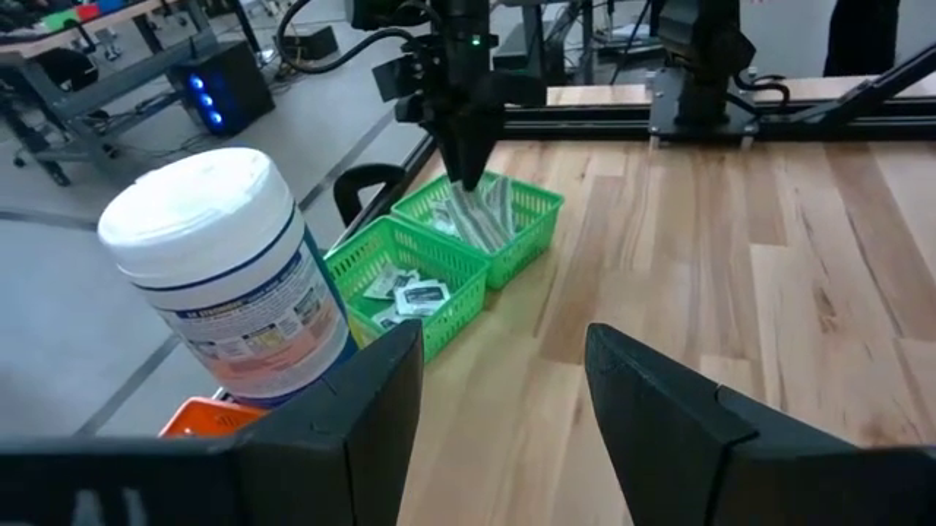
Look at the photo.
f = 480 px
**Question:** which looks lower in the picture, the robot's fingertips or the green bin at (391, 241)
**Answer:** The robot's fingertips

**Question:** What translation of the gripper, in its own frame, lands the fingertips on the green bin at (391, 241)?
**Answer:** Left: 9.8 centimetres; down: 9.4 centimetres; forward: 39.5 centimetres

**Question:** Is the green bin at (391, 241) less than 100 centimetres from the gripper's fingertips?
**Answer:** Yes

